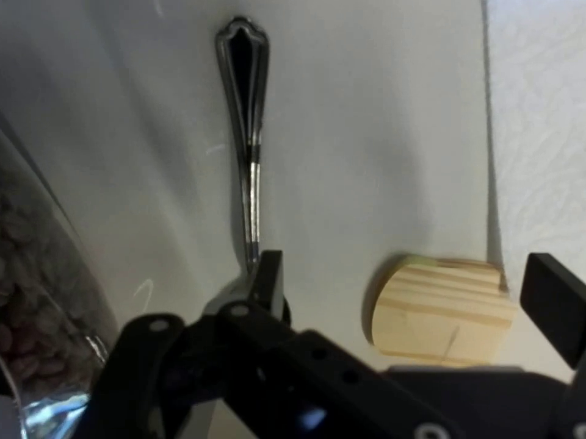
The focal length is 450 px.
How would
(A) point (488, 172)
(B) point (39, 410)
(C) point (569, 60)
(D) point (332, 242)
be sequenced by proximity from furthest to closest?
(D) point (332, 242) > (A) point (488, 172) > (C) point (569, 60) > (B) point (39, 410)

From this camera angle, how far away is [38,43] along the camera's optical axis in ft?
0.580

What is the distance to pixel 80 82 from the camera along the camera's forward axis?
0.601ft

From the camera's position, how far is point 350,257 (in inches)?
8.36

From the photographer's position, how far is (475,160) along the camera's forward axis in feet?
0.601

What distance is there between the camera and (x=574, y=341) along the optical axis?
0.125 m

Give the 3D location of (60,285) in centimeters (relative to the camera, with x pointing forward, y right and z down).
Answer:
(15.1, -7.6, 2.2)

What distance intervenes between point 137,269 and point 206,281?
3.4 cm

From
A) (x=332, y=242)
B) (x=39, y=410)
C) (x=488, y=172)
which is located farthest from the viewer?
(x=332, y=242)

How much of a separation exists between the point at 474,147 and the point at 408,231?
0.047 metres

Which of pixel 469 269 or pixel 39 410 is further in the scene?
pixel 469 269

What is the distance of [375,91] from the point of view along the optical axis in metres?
0.174

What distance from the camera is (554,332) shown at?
13.4 cm

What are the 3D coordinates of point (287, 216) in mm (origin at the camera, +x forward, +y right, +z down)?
(205, -2, -2)

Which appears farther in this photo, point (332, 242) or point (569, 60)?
point (332, 242)

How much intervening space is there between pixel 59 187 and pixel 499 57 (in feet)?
0.631

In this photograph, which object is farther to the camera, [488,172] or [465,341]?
[465,341]

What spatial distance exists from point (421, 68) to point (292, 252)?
100 millimetres

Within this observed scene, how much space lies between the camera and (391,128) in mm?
180

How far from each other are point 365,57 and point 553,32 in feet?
0.223

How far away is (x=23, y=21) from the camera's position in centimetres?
17.3

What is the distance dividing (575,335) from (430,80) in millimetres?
102

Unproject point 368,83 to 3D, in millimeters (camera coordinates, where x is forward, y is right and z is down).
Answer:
(173, 29, -53)
